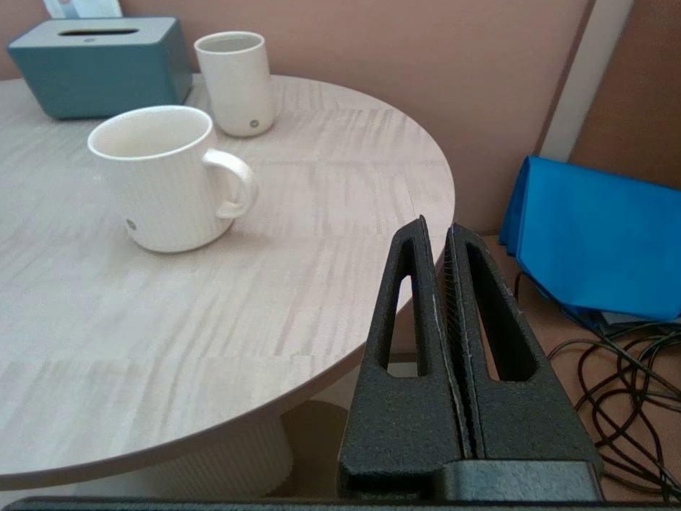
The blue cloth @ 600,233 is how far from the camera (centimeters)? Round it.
72
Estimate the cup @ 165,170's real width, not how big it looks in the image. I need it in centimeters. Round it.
9
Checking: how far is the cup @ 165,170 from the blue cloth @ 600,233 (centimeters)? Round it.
61
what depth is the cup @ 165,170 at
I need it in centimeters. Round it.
35
